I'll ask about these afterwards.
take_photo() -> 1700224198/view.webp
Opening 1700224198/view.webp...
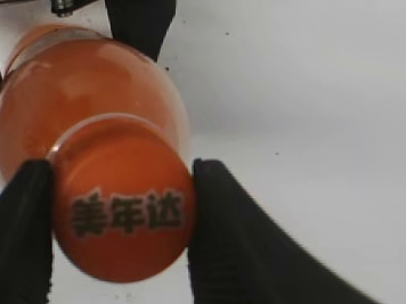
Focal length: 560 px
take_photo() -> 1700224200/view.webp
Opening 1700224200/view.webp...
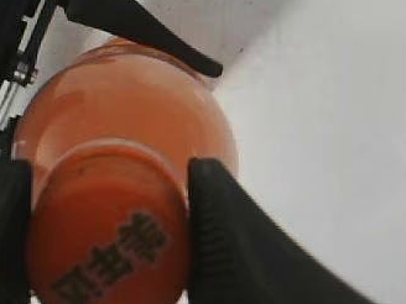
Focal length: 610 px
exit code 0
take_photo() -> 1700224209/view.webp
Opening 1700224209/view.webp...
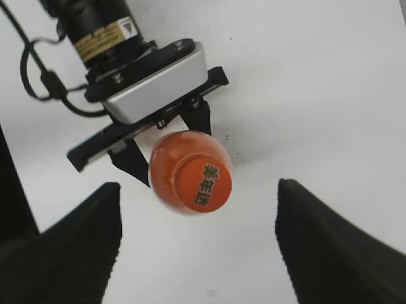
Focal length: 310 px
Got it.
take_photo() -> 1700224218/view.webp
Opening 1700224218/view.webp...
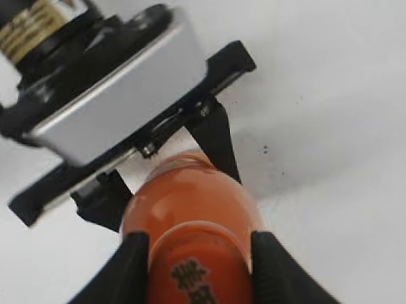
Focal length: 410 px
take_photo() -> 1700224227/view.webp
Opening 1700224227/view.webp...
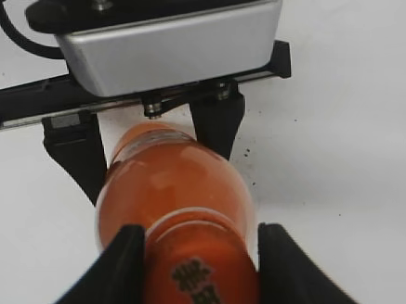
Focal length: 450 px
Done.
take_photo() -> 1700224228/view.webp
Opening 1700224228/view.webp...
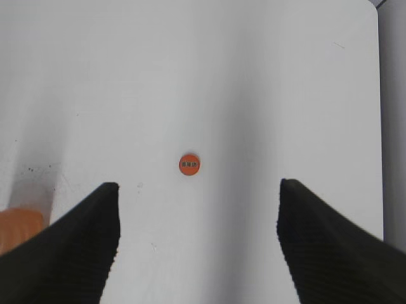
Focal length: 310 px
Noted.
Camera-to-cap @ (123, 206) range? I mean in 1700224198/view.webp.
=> 10.8 cm, roughly.
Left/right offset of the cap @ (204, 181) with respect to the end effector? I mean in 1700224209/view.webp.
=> It's 0.2 cm to the right.
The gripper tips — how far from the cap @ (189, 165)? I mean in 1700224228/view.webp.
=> roughly 31.3 cm
